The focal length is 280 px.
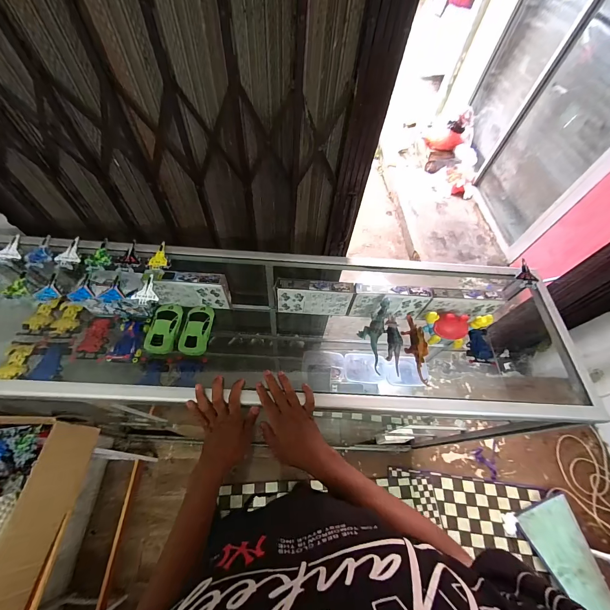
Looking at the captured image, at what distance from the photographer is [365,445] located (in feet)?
4.851

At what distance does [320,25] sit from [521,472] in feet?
6.906

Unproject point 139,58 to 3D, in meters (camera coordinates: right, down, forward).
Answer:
(-0.369, -0.552, 0.627)

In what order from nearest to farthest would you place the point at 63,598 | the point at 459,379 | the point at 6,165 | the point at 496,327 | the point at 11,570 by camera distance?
1. the point at 11,570
2. the point at 6,165
3. the point at 63,598
4. the point at 459,379
5. the point at 496,327

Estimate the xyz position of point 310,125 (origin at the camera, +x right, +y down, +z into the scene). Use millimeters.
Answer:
(12, -418, 652)

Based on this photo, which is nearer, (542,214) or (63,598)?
(63,598)

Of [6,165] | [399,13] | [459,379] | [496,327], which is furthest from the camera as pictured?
[496,327]

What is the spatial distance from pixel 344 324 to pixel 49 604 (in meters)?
1.805

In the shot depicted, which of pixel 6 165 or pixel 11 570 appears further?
pixel 6 165

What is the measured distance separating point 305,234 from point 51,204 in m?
0.824

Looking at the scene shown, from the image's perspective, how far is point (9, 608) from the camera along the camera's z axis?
24.44 inches

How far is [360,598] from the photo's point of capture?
0.690 ft

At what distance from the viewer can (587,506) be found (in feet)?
4.678

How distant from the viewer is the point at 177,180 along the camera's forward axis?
2.759 ft

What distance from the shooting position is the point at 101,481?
132.7 centimetres

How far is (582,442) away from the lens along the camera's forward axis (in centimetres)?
162.8

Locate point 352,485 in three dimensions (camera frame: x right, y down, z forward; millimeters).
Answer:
(78, 298, 463)

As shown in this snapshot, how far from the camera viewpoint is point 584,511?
141.4 cm

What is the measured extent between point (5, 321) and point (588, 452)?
2709 mm

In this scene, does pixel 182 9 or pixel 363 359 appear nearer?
pixel 182 9

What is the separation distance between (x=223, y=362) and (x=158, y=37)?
44.94 inches

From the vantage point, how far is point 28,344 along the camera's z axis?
0.813 metres

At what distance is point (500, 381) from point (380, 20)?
2.088 metres
